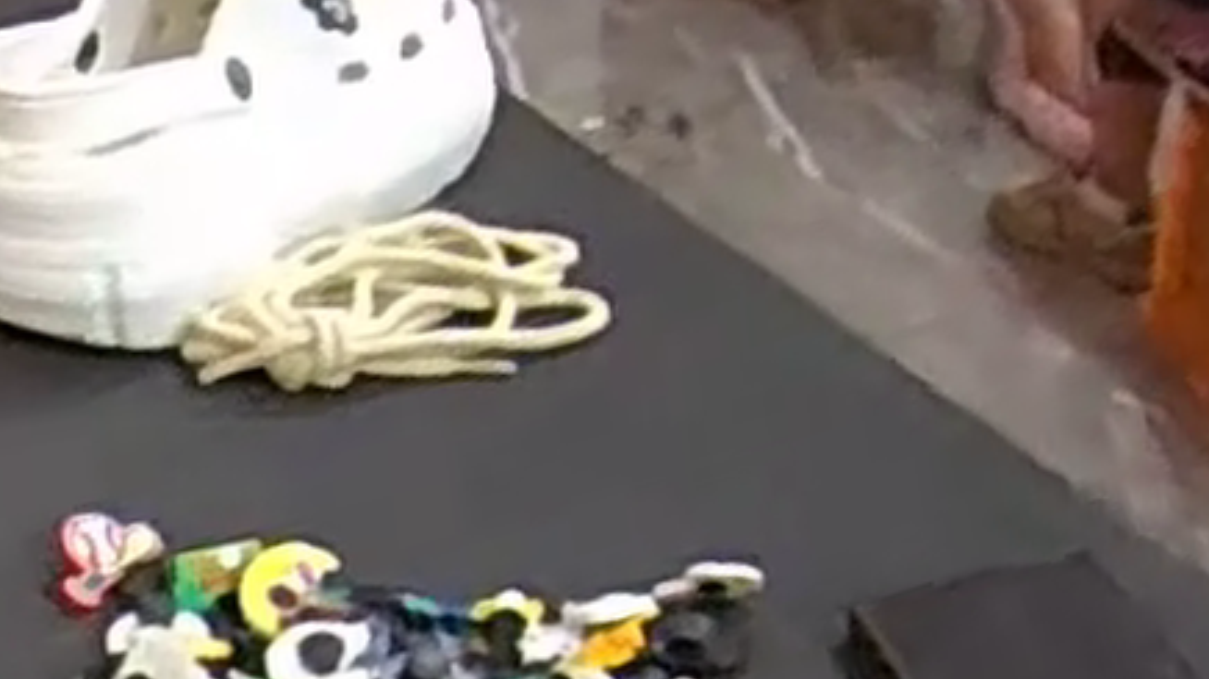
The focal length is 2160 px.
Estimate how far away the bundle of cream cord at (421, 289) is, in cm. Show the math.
Opposite edges: (178, 343), (610, 308)
True size ≈ 14.9 cm
Size in the image = √((610 − 178)² + (343 − 308)²) = 433 px
Distance from the camera = focal length × true size ÷ size in the image = 2160 × 14.9 ÷ 433 = 74.3 cm
